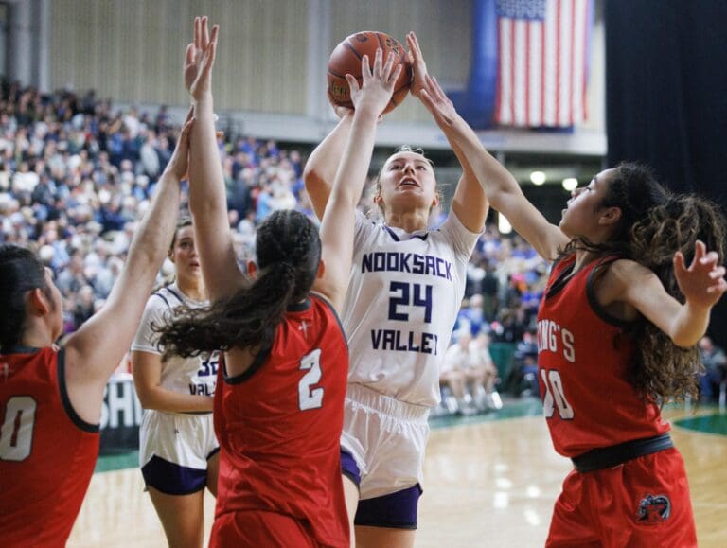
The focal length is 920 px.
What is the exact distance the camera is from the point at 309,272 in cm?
235

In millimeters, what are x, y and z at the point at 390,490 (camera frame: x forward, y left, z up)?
(3377, -99, -794)

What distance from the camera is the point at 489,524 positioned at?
6277mm

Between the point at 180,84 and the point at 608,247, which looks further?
the point at 180,84

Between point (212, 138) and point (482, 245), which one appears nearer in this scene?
point (212, 138)

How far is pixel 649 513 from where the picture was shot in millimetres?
2730

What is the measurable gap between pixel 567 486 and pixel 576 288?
64 centimetres

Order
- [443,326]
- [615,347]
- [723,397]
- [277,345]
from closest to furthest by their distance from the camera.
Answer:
1. [277,345]
2. [615,347]
3. [443,326]
4. [723,397]

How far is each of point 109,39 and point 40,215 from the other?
31.8 ft

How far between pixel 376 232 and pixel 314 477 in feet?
4.74

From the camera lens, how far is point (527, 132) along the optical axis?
74.3ft

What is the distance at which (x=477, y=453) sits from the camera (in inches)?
372

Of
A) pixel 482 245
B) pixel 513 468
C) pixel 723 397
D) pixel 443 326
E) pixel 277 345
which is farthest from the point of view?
pixel 482 245

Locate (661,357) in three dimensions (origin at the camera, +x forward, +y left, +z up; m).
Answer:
(2.76, -0.89, -0.25)

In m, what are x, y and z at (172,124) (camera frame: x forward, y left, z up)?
(18.72, 3.87, 3.04)

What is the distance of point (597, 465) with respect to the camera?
2.84 metres

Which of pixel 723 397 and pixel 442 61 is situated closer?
pixel 723 397

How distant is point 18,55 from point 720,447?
15989mm

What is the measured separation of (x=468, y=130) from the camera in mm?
3568

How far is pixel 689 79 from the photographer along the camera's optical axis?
50.9 feet

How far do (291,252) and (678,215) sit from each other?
127 centimetres

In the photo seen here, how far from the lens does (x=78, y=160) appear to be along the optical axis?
14.2 m

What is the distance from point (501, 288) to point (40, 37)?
36.5 ft
